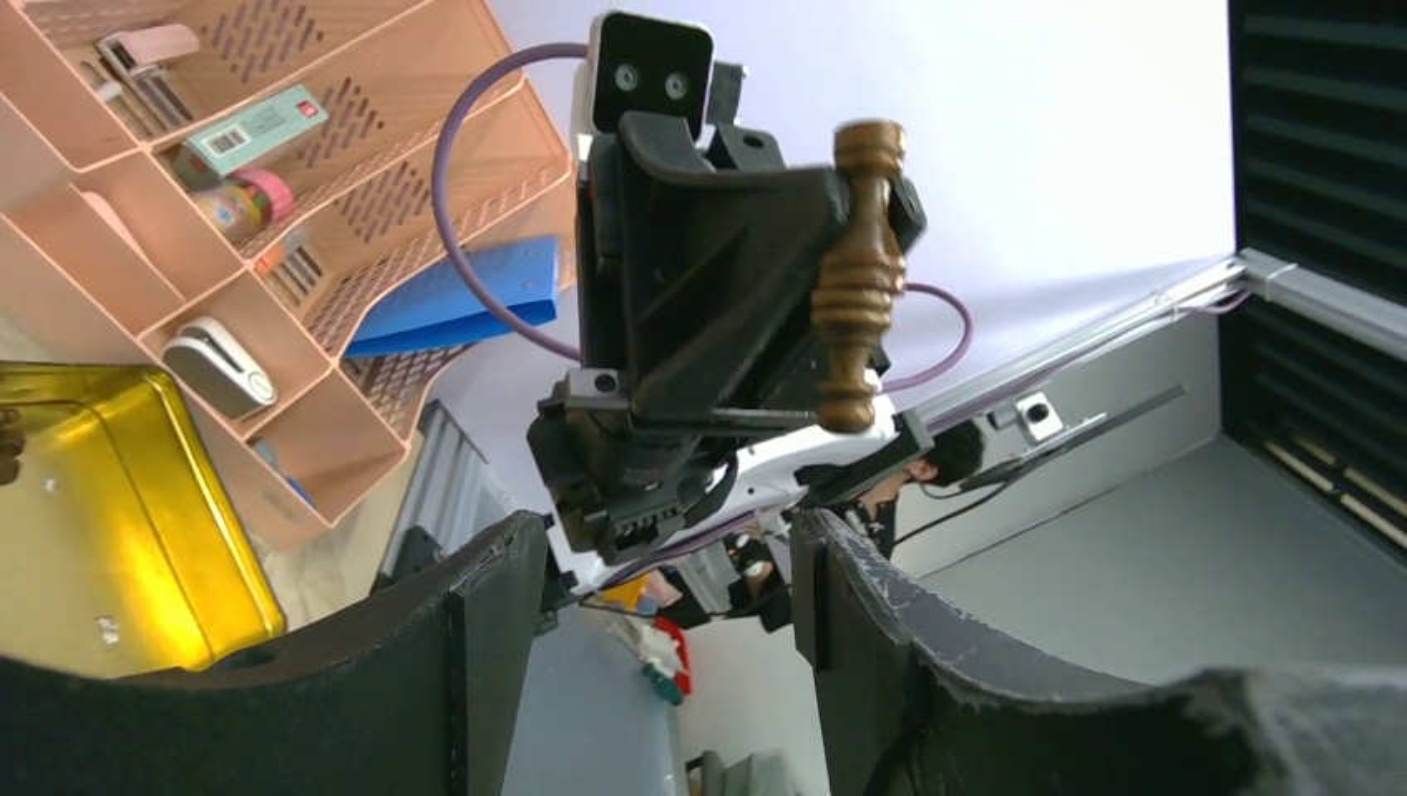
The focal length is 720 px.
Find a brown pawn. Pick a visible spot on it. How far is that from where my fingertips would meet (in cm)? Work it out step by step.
Where the fingertips would meet: at (676, 525), depth ≈ 14.8 cm
Brown pawn: at (861, 266), depth ≈ 12.8 cm
Forward = object depth - fingertip depth = 12.8 - 14.8 = -2.0 cm
Right of the fingertips ≈ 3.4 cm
Down from the fingertips ≈ -5.0 cm
Straight-line distance = √(forward² + right² + down²) = √((-2.0)² + 3.4² + (-5.0)²) = 6.4 cm
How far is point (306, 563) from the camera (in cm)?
50.8
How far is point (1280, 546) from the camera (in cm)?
287.7
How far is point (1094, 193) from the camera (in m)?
0.789
